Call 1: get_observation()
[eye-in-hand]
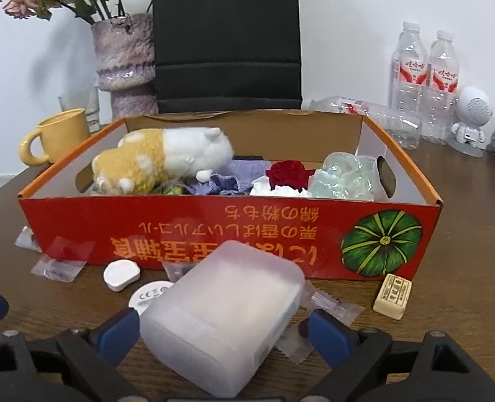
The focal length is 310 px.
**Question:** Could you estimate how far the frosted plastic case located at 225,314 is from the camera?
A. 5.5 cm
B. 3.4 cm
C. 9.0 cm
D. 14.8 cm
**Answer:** D.

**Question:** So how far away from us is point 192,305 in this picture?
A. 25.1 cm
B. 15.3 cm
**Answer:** B.

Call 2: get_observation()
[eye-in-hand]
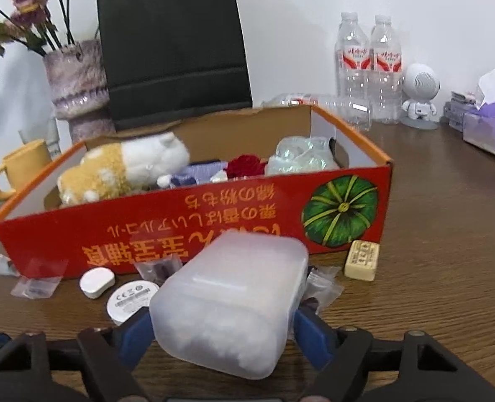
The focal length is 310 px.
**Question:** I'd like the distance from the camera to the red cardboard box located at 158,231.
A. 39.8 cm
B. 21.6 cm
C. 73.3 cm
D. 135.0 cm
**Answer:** B.

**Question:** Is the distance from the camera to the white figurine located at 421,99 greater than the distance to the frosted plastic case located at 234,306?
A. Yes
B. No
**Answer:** A.

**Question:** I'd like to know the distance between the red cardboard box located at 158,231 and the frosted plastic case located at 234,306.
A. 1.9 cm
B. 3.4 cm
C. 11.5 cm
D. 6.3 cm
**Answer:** C.

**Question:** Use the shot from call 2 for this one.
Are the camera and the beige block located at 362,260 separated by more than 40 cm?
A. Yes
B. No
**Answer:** B.

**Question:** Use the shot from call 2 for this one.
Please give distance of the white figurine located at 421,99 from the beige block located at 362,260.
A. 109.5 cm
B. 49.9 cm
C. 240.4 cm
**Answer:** B.

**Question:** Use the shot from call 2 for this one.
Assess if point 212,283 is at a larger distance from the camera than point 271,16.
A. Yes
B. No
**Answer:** B.

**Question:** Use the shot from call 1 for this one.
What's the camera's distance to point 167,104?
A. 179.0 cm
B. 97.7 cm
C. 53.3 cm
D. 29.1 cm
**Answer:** C.

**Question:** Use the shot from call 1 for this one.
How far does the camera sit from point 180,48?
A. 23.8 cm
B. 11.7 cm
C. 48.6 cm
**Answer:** C.

